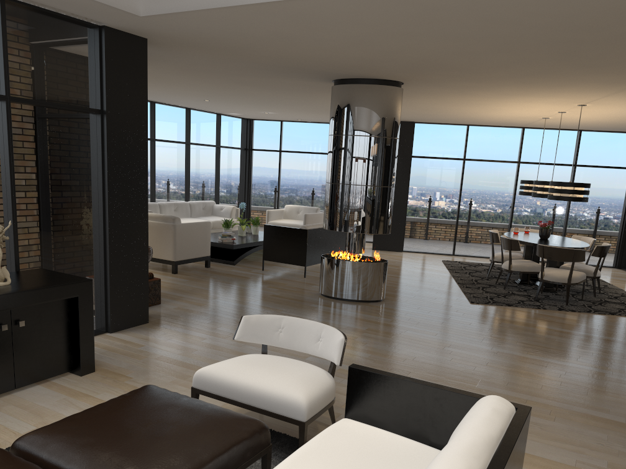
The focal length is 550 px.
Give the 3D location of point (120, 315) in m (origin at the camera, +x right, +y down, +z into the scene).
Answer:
(-1.86, 0.78, 5.25)

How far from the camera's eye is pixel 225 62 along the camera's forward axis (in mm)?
6261

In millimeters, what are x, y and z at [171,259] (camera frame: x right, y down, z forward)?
(-2108, 376, 8137)

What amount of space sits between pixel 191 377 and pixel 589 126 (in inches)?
373

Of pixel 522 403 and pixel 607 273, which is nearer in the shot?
pixel 522 403

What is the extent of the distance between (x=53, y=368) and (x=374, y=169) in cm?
430

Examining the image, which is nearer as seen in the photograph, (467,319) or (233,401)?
(233,401)

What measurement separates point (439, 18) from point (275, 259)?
5.25m

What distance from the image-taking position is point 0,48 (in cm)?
417

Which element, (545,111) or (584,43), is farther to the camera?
(545,111)

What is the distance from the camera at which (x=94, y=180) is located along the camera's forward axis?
16.4ft

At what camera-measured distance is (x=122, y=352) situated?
4655mm

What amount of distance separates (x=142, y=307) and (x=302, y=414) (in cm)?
312

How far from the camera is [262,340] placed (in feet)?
11.8

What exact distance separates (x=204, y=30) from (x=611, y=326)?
5600 mm

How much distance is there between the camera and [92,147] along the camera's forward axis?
495 centimetres

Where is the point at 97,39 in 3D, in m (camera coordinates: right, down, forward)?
(-1.84, -1.66, 4.87)

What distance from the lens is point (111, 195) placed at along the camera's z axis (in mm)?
5044

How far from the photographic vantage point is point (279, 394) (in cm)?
294

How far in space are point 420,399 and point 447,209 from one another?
9.84 m

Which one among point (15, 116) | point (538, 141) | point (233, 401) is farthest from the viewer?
point (538, 141)

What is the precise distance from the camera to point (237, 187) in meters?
13.3

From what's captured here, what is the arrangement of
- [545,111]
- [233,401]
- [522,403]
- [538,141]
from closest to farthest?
[233,401] < [522,403] < [545,111] < [538,141]
